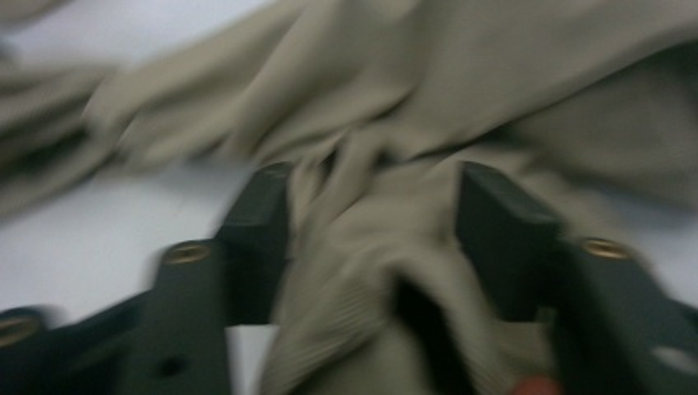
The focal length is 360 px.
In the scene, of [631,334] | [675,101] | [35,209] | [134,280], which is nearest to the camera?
[631,334]

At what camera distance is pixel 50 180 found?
17.6 cm

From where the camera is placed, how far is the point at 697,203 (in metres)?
0.108

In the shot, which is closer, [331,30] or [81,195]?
[331,30]

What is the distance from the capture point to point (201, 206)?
0.154 m

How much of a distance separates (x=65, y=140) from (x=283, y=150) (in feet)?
0.413

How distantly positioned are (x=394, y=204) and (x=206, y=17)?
0.659ft

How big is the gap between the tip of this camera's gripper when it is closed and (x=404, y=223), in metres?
0.009

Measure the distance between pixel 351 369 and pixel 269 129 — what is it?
98mm

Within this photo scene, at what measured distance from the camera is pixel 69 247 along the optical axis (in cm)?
15.4

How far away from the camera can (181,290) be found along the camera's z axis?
0.202 feet

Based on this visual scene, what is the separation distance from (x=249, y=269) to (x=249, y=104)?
8.7 cm

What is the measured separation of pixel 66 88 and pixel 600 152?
246 mm

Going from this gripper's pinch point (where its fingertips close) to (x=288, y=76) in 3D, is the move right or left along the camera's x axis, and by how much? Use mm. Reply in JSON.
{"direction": "left", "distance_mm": 32}

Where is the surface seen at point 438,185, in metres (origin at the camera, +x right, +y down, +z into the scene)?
(0.032, -0.004, 0.127)

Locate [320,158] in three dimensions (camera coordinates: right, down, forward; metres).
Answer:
(-0.011, -0.015, 0.137)

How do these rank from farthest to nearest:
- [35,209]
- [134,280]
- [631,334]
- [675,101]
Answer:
[35,209] > [134,280] > [675,101] > [631,334]

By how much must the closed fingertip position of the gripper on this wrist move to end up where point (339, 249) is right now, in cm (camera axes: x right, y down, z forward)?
(-1.2, 1.0, 0.1)

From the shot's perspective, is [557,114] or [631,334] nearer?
[631,334]

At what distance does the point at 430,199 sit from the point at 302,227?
46 millimetres

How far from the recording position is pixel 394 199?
0.408 ft

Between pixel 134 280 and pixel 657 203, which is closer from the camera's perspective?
pixel 657 203

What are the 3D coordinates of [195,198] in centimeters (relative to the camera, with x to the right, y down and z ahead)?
(-6.8, 0.0, 15.7)

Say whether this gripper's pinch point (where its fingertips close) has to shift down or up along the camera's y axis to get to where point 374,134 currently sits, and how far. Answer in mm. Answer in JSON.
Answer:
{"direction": "up", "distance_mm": 31}

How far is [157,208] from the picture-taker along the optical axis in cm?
15.8

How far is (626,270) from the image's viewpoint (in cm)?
6.2

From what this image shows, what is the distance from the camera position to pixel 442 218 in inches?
4.68
